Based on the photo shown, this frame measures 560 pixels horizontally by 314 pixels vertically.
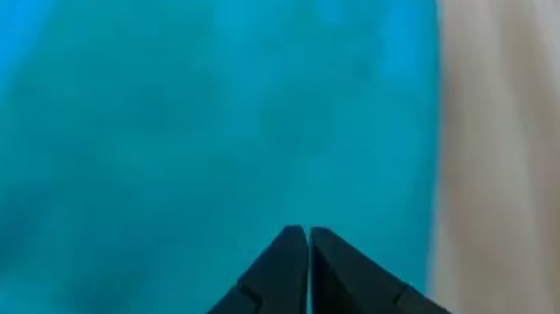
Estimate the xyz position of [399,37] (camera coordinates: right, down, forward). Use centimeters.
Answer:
(4.7, -4.7, 18.8)

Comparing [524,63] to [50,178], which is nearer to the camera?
[50,178]

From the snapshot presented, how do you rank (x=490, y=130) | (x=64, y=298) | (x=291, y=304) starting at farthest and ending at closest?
(x=490, y=130) → (x=64, y=298) → (x=291, y=304)

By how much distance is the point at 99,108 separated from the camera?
139 mm

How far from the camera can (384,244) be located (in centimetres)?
15.6

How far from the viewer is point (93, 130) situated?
0.14 meters

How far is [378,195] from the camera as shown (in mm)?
162

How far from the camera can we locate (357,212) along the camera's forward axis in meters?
0.16

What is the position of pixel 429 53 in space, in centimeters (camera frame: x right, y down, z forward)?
(6.1, -4.2, 19.3)

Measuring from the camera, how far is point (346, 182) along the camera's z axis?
0.16 metres

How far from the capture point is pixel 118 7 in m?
0.15

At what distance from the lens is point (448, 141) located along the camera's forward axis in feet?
0.63

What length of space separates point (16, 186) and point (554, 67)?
0.778ft

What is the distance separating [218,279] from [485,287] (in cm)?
10.2

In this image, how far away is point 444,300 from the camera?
16.6 cm

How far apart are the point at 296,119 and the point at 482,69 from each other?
10.5 centimetres

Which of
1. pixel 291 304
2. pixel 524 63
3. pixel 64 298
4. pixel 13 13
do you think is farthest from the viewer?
pixel 524 63

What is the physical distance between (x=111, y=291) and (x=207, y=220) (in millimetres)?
33

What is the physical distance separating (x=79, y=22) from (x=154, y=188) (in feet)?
0.20

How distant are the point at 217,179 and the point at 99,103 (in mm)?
42

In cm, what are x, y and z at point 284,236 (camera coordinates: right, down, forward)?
(0.1, 1.7, 10.0)

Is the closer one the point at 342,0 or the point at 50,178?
the point at 50,178

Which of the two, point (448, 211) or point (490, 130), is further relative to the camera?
point (490, 130)
